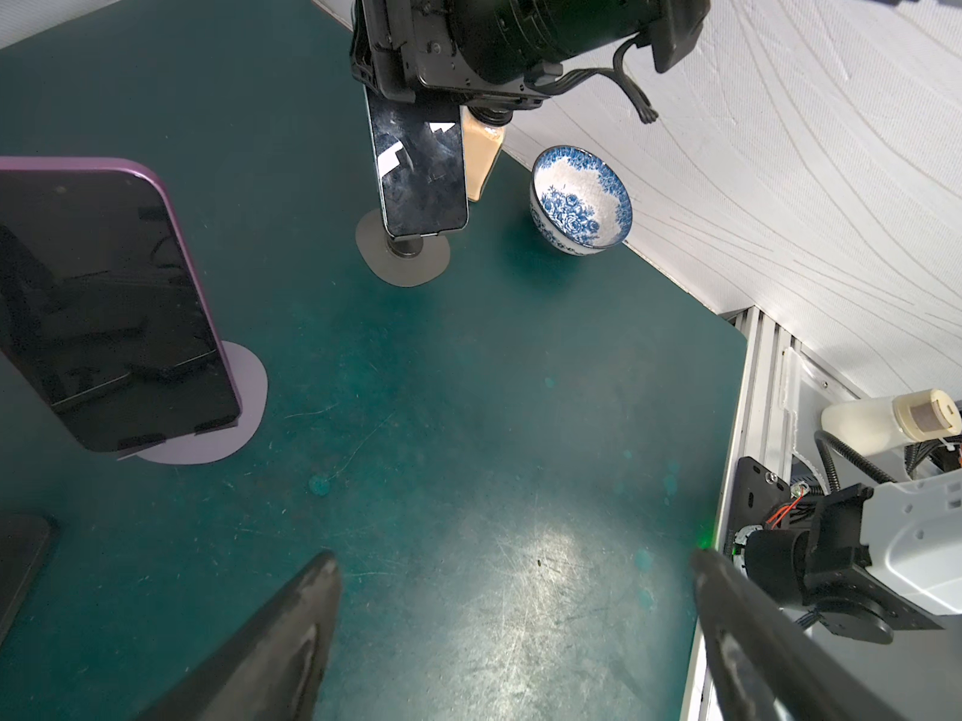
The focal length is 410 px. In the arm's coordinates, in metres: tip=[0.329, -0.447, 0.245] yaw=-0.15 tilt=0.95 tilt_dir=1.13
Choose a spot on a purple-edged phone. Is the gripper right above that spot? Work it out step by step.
Purple-edged phone: pixel (71, 276)
Spot straight below the gripper: (392, 558)
Error right in the picture ≈ -0.149 m
Error up in the picture ≈ 0.098 m
Picture right, in the arm's axes = (cos(yaw), sin(yaw)) = (cos(-0.15), sin(-0.15)) = (0.989, -0.149)
Picture up, in the arm's axes = (-sin(yaw), cos(yaw)) = (0.149, 0.989)
Move = error right * picture right + error up * picture up = -0.149 * (0.989, -0.149) + 0.098 * (0.149, 0.989) = (-0.133, 0.119) m
Goal = tip + move = (0.329, -0.447) + (-0.133, 0.119) = (0.196, -0.328) m
Distance to move = sqrt((-0.133)^2 + 0.119^2) = 0.178 m
Lined up (within 0.02 m)? 0.178 >= 0.02, so no
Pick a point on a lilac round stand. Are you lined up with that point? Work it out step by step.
Lilac round stand: pixel (195, 449)
Spot straight below the gripper: (392, 558)
Error right in the picture ≈ -0.135 m
Error up in the picture ≈ 0.064 m
Picture right, in the arm's axes = (cos(yaw), sin(yaw)) = (cos(-0.15), sin(-0.15)) = (0.989, -0.149)
Picture up, in the arm's axes = (-sin(yaw), cos(yaw)) = (0.149, 0.989)
Move = error right * picture right + error up * picture up = -0.135 * (0.989, -0.149) + 0.064 * (0.149, 0.989) = (-0.124, 0.083) m
Goal = tip + move = (0.329, -0.447) + (-0.124, 0.083) = (0.205, -0.364) m
Distance to move = sqrt((-0.124)^2 + 0.083^2) = 0.149 m
Lined up (within 0.02 m)? 0.149 >= 0.02, so no
